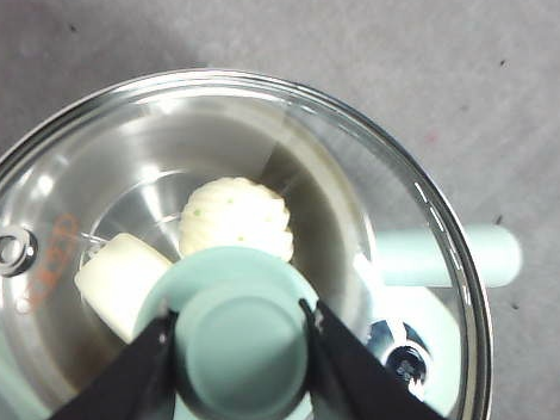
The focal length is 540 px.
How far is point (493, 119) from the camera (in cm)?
41.5
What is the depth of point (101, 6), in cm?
38.9
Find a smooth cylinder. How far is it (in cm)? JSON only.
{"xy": [120, 278], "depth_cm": 23.8}
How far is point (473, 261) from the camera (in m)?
0.164
